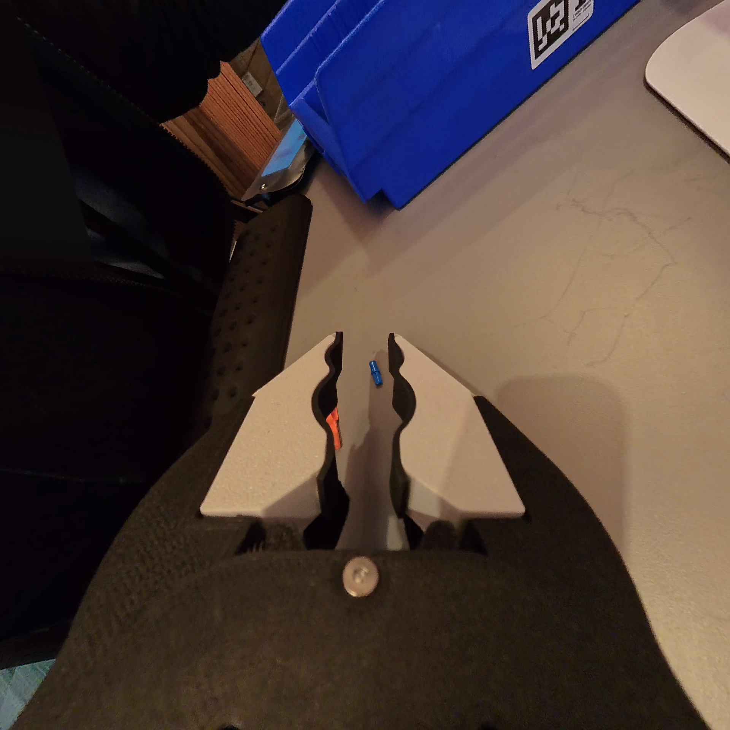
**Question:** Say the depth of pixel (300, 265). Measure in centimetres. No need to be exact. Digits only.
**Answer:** 29

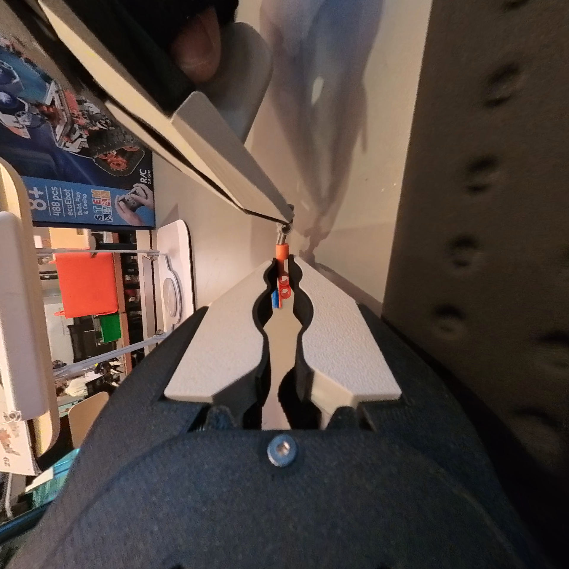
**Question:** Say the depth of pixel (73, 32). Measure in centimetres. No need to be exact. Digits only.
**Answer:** 7

